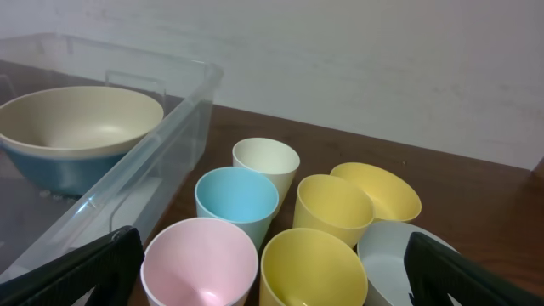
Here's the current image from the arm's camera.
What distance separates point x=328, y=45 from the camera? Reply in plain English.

Around 53.0cm.

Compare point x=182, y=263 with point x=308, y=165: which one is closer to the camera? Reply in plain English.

Point x=182, y=263 is closest.

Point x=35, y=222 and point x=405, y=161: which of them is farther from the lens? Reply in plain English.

Point x=405, y=161 is further away.

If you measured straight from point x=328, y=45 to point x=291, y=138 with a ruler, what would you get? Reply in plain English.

Just about 19.2cm.

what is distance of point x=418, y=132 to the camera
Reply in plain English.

I'd say 59.3cm.

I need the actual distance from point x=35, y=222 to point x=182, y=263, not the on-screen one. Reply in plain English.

17.7cm

